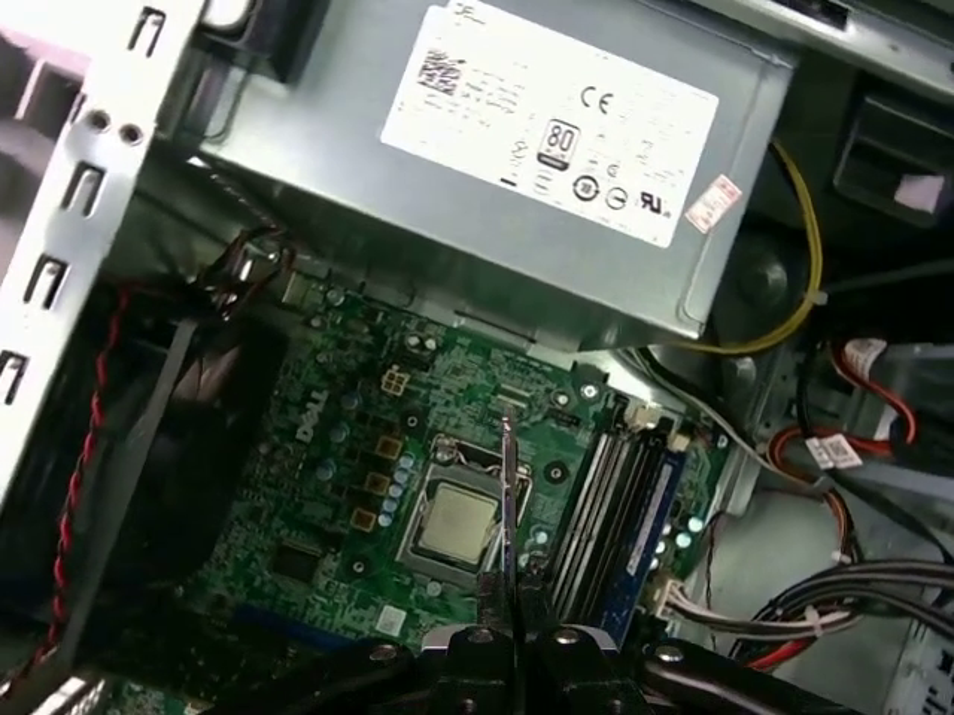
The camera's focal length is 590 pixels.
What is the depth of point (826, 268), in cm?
30.9
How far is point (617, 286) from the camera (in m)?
0.15
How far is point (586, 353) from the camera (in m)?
0.30
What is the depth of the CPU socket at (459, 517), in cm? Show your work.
Actual size ≈ 5.7 cm
Edge pixels: (439, 580), (476, 469)
Apparent size = √((476 - 439)² + (580 - 469)²) = 117 px
Depth = focal length · actual size / apparent size = 590 · 5.7 / 117 = 28.7 cm
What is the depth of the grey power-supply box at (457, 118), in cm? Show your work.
Actual size ≈ 11.6 cm
Edge pixels: (305, 65), (739, 216)
Apparent size = √((739 - 305)² + (216 - 65)²) = 460 px
Depth = focal length · actual size / apparent size = 590 · 11.6 / 460 = 14.9 cm
